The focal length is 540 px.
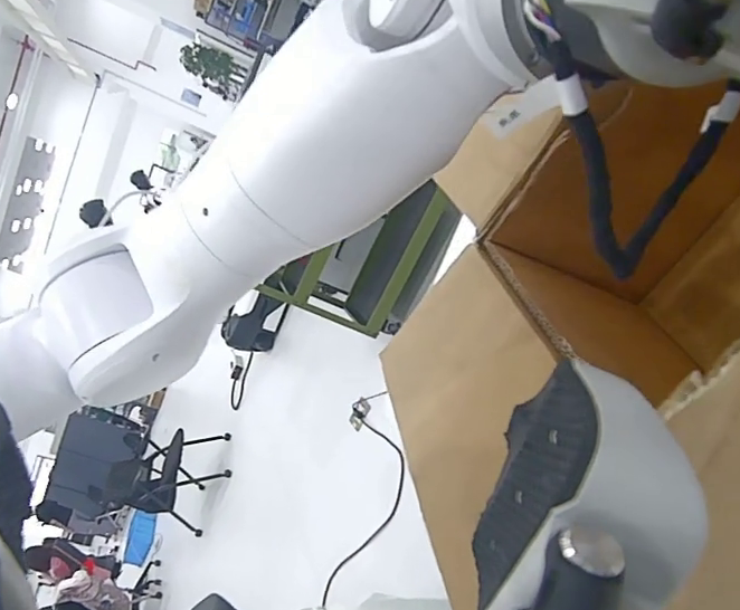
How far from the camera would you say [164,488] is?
11.078 ft

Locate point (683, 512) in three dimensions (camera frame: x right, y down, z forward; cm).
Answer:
(4.3, 2.9, 7.7)

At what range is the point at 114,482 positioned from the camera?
11.144 feet

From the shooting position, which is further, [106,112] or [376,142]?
[106,112]

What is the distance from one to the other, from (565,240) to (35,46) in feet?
24.343

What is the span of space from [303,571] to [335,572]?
0.274 m

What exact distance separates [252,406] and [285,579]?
1524mm

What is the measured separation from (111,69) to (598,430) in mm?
7150

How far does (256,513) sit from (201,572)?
808 millimetres

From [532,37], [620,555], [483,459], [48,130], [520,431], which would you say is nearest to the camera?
[620,555]

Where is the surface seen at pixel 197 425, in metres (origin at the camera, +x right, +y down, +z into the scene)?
(-1.444, 0.962, 4.120)

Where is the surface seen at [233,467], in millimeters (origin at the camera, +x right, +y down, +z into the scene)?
(-910, 1038, 3267)

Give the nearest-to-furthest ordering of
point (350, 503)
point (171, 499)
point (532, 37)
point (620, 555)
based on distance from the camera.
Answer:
point (620, 555) → point (532, 37) → point (350, 503) → point (171, 499)

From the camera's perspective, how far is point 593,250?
404mm

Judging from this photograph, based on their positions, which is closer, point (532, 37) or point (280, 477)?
point (532, 37)

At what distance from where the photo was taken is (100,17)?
571.7cm

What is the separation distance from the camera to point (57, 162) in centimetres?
583.4

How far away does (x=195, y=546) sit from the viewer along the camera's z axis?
10.821 ft

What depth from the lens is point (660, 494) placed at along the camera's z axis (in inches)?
3.07

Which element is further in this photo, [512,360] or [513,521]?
[512,360]

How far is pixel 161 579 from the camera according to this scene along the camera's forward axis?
356.4 centimetres

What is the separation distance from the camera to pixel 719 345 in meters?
0.386

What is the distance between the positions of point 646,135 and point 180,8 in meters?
6.095
